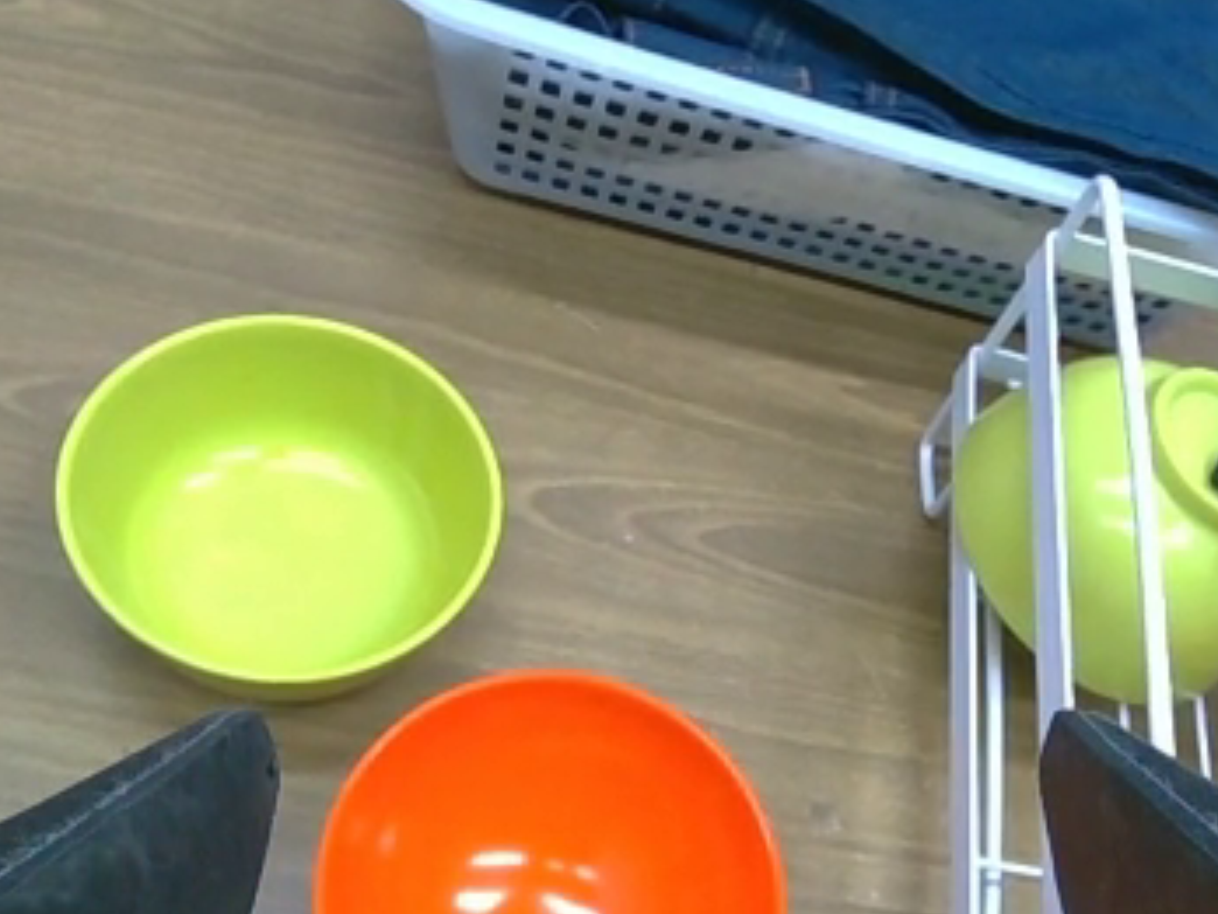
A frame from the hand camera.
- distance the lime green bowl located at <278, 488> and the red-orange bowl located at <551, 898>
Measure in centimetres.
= 14.5
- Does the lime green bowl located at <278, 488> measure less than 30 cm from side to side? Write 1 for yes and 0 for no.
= 1
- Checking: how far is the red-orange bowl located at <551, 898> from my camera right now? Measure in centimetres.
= 35.6
